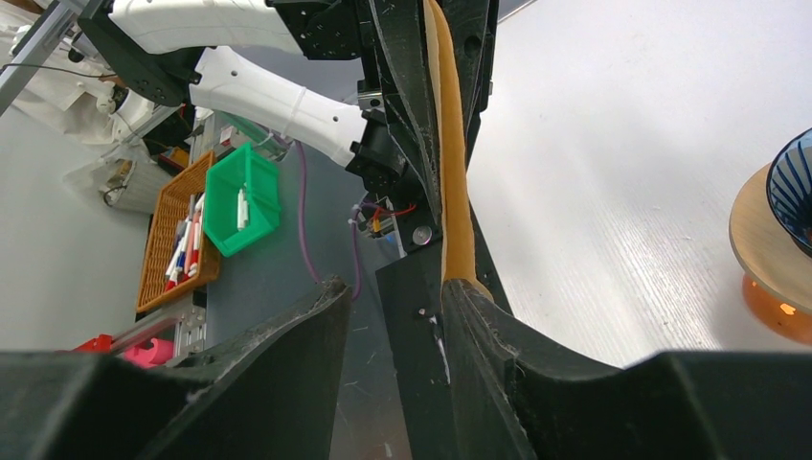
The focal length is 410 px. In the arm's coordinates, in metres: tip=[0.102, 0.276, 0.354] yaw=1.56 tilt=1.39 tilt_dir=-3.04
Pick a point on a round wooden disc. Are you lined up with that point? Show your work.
Round wooden disc: pixel (774, 261)
Going straight down, the gripper lands at: (576, 387)
Error right in the picture ≈ 0.155 m
Error up in the picture ≈ 0.052 m
Picture right, in the arm's axes = (cos(yaw), sin(yaw)) = (cos(1.56), sin(1.56)) = (0.011, 1.000)
Picture up, in the arm's axes = (-sin(yaw), cos(yaw)) = (-1.000, 0.011)
Move = error right × picture right + error up × picture up = 0.155 × (0.011, 1.000) + 0.052 × (-1.000, 0.011) = (-0.050, 0.156) m
Target = tip + move = (0.102, 0.276) + (-0.050, 0.156) = (0.052, 0.432) m
Length of the move = √((-0.050)² + 0.156²) = 0.164 m
Lined up (within 0.02 m)? 0.164 ≥ 0.02, so no
